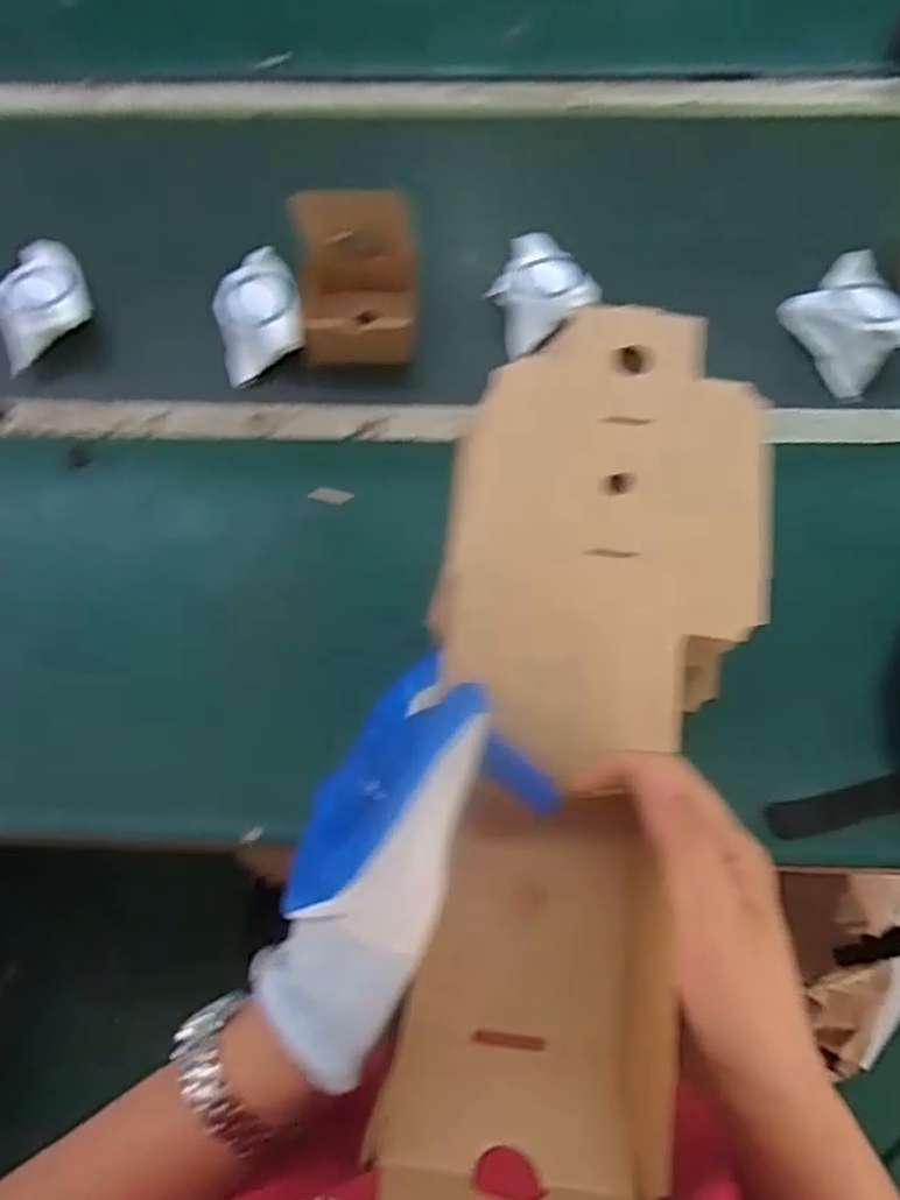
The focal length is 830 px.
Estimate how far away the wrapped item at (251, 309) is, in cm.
76.6
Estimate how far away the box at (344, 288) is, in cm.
73.9
